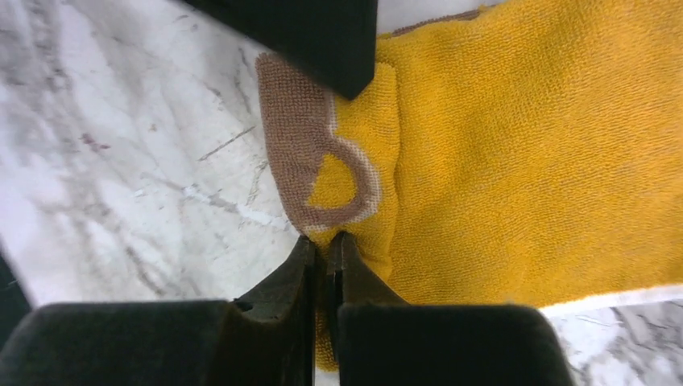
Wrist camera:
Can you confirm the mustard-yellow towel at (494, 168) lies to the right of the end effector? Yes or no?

Yes.

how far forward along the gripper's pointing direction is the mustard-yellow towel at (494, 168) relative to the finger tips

0.6 in.

